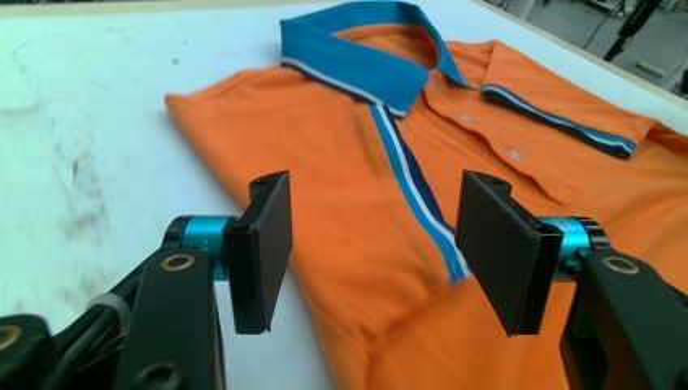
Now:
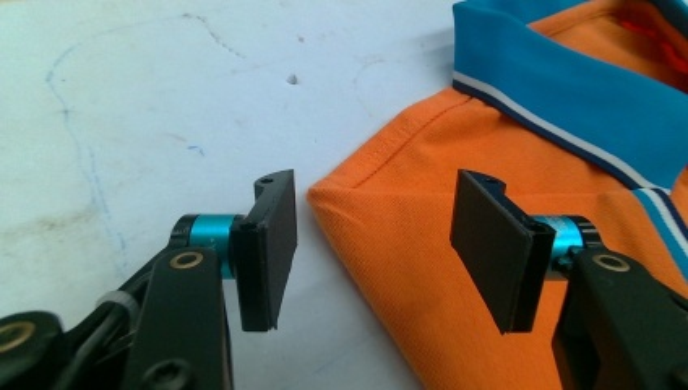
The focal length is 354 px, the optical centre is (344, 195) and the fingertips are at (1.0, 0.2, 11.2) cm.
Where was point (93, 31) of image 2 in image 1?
[44, 33]
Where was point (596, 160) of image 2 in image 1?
[356, 95]
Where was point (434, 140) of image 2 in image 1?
[256, 86]
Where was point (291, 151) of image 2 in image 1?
[164, 89]
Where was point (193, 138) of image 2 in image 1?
[103, 82]
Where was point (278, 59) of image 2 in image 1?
[167, 52]
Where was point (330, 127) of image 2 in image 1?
[193, 82]
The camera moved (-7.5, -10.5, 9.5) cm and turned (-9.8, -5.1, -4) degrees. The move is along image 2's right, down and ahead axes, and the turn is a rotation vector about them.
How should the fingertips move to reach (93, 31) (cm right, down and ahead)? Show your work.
In image 1: (44, 33)
Lens distortion: small
Corrected for the turn = (44, 33) rotated by (9.8, 5.1, 4) degrees = (82, -53)
Parallax in y = -53 − 31 = -84 px
Pixels from centre = -53 − 195 = -248 px
Depth = (focal length × move down − pixels from centre × move ahead) ÷ parallax = (354 × (-10.5) − (-248) × 9.5) ÷ (-84) = (-3717 − (-2356)) ÷ (-84) = -1361 ÷ (-84) = 16.2 cm
Right of the camera = (x − centre x) × depth ÷ focal length = (93 − 344) × 16.2 ÷ 354 = -11.5 cm
Down from the camera = (y − centre y) × depth ÷ focal length = (31 − 195) × 16.2 ÷ 354 = -7.5 cm
From the fingertips = (right, down, depth) − fingertips = (-11.5, -7.5, 16.2) − (1.0, 0.2, 11.2) = (-12.5, -7.7, 5.0) cm
Between the fingers? no
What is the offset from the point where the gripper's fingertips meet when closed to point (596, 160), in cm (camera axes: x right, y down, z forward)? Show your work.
In image 1: (356, 95)
Lens distortion: small
Corrected for the turn = (356, 95) rotated by (9.8, 5.1, 4) degrees = (399, 27)
Parallax in x = 399 − 596 = -197 px
Pixels from centre = 399 − 344 = 55 px
Depth = (focal length × move right − pixels from centre × move ahead) ÷ parallax = (354 × (-7.5) − 55 × 9.5) ÷ (-197) = (-2655 − 522.5) ÷ (-197) = -3177.5 ÷ (-197) = 16.1 cm
Right of the camera = (x − centre x) × depth ÷ focal length = (596 − 344) × 16.1 ÷ 354 = 11.5 cm
Down from the camera = (y − centre y) × depth ÷ focal length = (160 − 195) × 16.1 ÷ 354 = -1.6 cm
From the fingertips = (right, down, depth) − fingertips = (11.5, -1.6, 16.1) − (1.0, 0.2, 11.2) = (10.5, -1.8, 4.9) cm
Between the fingers? no
